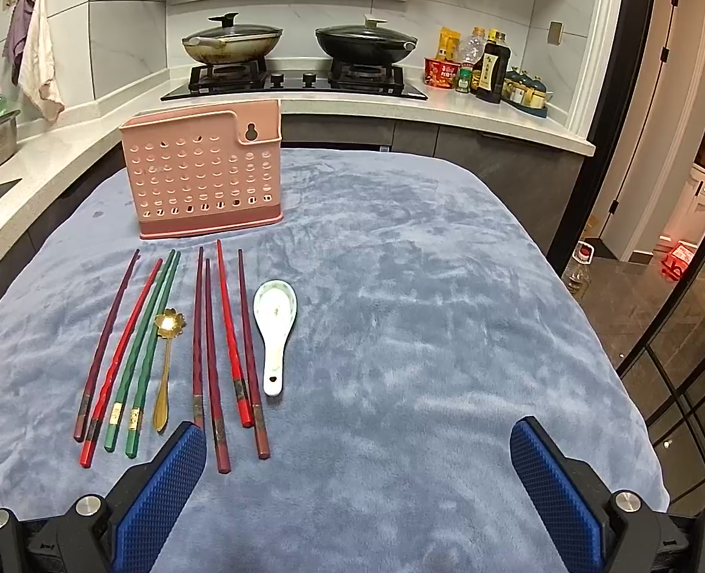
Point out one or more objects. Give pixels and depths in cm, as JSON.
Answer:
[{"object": "stove", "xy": [291, 79], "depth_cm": 102.4}, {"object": "white ceramic spoon", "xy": [275, 330], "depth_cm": 30.9}, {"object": "small gold spoon", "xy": [165, 361], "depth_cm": 28.2}, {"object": "blue-grey cloth", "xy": [418, 337], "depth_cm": 31.9}, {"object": "pink perforated utensil holder", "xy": [203, 173], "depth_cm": 39.4}]

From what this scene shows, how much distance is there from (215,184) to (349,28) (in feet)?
3.061

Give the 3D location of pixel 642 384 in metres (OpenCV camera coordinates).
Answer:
(1.292, 0.401, 1.259)

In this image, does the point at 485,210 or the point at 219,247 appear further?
the point at 485,210

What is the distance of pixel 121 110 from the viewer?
2.773 ft

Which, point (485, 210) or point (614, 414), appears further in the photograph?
point (485, 210)

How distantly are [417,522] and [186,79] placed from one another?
1.556 m

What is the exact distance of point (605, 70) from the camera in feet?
2.782

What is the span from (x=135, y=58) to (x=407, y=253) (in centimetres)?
119.3

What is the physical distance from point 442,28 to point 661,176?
1.621 meters

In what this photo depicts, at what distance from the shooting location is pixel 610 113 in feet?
2.967

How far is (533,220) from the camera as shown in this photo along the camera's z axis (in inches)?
45.42

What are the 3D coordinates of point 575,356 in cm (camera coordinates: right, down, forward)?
(21.1, 6.3, 30.6)

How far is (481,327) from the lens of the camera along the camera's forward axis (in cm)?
33.2

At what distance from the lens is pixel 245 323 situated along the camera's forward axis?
0.316 metres

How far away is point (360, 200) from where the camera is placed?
50.5 cm

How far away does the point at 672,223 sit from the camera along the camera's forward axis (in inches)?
80.76

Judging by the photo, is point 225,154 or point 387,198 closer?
point 225,154
